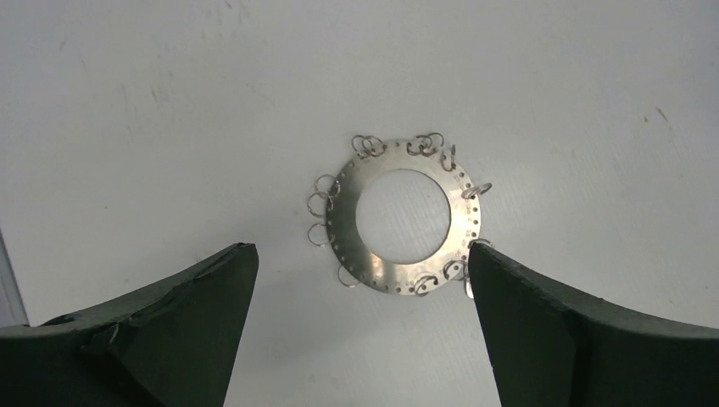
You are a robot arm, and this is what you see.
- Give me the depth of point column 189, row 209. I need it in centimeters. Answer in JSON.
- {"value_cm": 33.4}
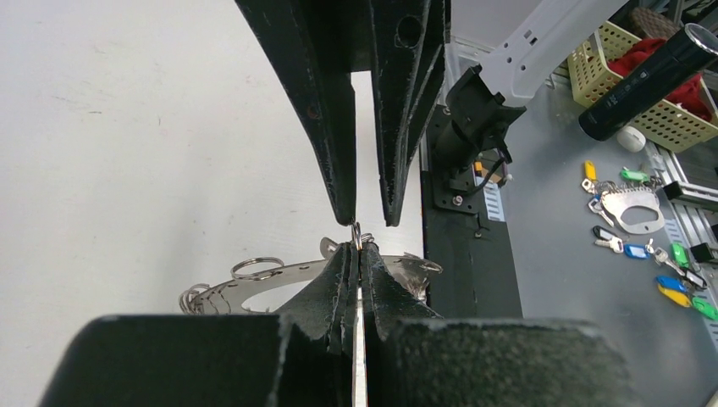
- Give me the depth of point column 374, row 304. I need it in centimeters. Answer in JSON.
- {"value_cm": 8.4}
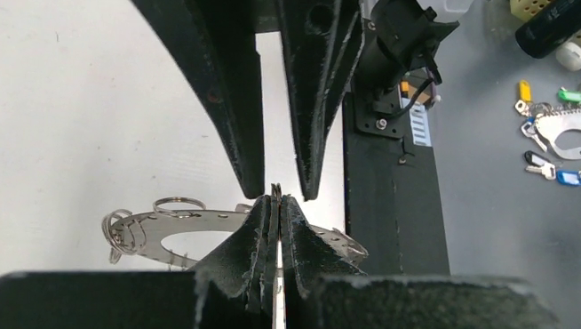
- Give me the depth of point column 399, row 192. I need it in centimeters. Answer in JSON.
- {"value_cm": 47.9}
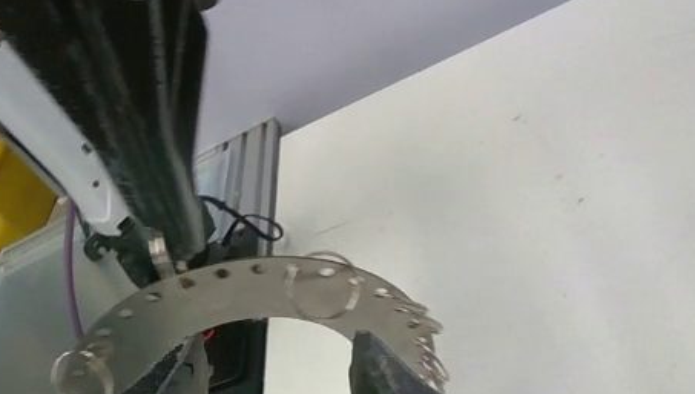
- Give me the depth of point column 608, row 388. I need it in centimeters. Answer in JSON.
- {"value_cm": 39.3}
